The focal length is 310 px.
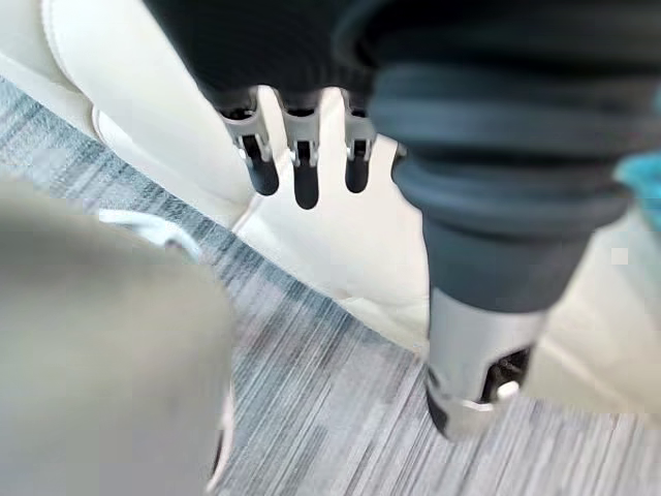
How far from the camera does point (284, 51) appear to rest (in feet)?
0.20

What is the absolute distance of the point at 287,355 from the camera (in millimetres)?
592

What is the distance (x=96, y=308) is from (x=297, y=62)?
163 mm

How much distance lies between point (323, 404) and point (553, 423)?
737 millimetres

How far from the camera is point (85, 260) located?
0.17 m

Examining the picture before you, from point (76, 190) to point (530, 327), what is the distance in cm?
60.0

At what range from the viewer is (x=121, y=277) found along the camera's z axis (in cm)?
18.2

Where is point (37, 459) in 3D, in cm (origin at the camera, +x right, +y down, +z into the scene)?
(-12.0, 8.0, 12.0)

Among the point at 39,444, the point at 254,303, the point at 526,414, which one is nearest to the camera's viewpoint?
the point at 39,444

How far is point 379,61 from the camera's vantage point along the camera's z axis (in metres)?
0.06

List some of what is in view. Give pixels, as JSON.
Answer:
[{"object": "cushion", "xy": [646, 183]}]

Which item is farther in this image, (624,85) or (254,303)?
(254,303)

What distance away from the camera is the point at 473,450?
30.60 inches

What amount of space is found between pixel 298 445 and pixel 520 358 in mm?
629

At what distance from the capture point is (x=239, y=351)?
1.817 ft

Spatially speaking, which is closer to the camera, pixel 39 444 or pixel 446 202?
pixel 446 202

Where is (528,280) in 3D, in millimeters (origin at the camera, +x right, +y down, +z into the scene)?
(37, 5, 62)

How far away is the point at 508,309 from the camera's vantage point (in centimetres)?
6.6
